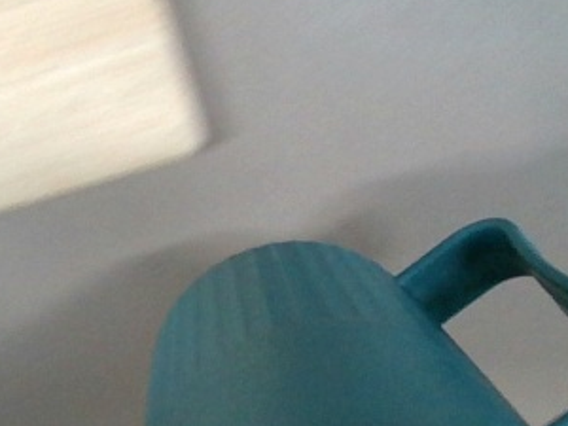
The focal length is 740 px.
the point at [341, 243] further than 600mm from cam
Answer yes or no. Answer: no
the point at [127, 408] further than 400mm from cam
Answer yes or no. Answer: no
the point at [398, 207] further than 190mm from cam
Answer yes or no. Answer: yes
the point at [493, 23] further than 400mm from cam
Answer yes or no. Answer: no
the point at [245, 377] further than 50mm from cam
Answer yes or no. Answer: yes
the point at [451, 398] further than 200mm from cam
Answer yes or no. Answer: no
